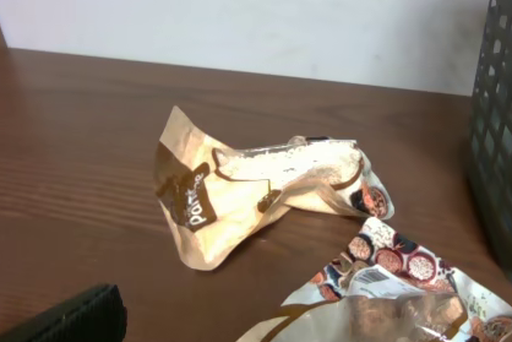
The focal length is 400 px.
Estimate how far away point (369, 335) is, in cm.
23.5
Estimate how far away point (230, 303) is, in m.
0.275
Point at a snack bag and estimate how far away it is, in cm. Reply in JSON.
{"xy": [227, 189], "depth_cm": 33.0}
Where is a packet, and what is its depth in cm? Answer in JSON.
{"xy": [390, 321], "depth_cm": 23.5}
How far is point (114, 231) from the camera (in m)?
0.324
